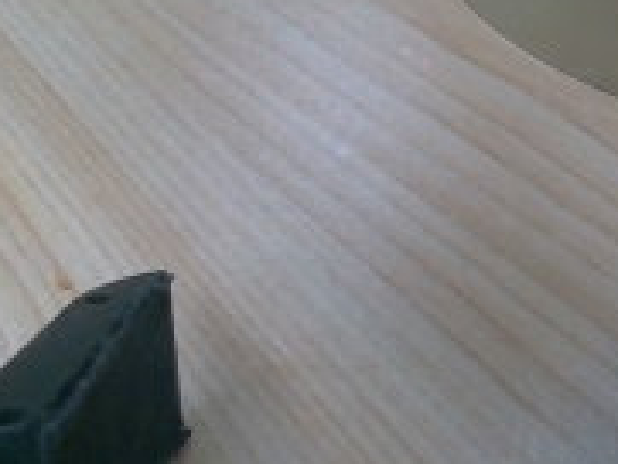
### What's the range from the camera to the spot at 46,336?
about 7.7 cm

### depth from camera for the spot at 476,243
about 11.6 cm

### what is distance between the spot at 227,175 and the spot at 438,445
about 5.7 cm

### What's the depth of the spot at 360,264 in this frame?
about 11.6 cm

